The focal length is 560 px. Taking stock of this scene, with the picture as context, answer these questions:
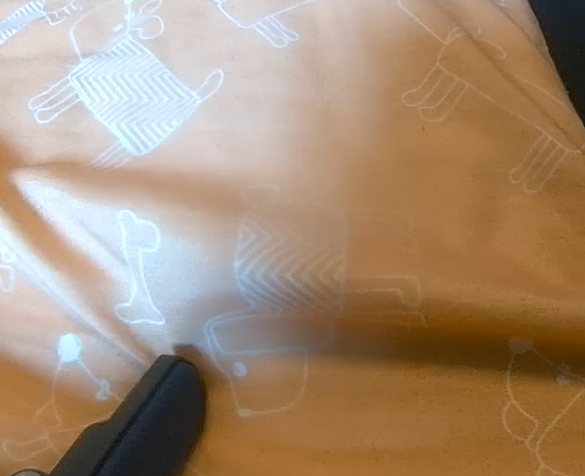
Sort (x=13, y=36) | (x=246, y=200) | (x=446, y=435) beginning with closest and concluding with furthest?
(x=446, y=435), (x=246, y=200), (x=13, y=36)

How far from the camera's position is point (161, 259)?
110 mm

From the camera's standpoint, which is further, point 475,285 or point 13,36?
point 13,36

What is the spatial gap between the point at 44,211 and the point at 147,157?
2.7 centimetres

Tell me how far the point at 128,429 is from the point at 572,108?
12.2cm

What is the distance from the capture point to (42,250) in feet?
0.374

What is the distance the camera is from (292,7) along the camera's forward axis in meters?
0.151

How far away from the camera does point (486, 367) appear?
95 mm

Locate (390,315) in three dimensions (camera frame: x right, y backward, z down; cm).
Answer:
(1.7, -9.7, 1.4)

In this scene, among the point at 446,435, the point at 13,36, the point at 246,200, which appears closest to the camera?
the point at 446,435

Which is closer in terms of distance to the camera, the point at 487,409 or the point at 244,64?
the point at 487,409

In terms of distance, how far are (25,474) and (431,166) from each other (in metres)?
0.097

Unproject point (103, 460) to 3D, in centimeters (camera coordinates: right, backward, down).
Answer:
(-3.0, -7.9, 3.3)

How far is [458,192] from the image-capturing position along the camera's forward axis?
11.2cm

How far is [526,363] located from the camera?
0.094 meters

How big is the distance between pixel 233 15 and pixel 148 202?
0.214 feet

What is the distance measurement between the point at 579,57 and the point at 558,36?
13 mm

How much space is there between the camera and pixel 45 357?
104 mm

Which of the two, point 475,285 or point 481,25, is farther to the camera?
point 481,25

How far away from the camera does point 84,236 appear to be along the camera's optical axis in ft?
0.375

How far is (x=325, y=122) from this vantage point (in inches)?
4.94

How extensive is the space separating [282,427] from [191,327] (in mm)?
25

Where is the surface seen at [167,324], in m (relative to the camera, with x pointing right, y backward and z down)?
(-0.024, -0.104, 0.016)
